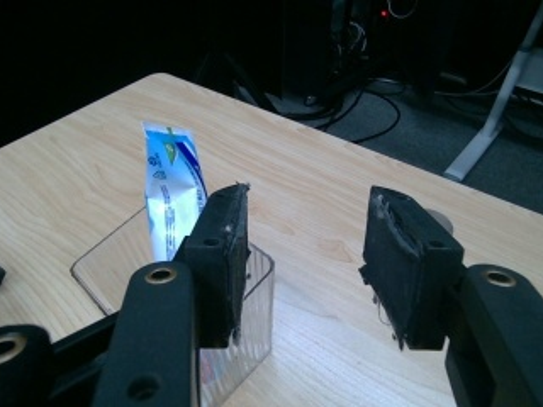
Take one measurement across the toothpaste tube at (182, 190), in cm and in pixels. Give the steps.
True span ~ 4.2 cm
Edges: (145, 191), (206, 190)
Span in pixels = sqrt((206 - 145)**2 + (191 - 190)**2) = 61 px
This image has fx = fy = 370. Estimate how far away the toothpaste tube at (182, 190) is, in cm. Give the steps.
Depth = focal length * true span / span in pixels = 370 * 4.2 / 61 = 25.5 cm
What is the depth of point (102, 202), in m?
0.44
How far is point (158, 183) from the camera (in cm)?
24.3
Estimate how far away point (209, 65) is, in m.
1.48
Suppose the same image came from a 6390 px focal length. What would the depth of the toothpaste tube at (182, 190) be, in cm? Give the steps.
Depth = focal length * true span / span in pixels = 6390 * 4.2 / 61 = 440.0 cm
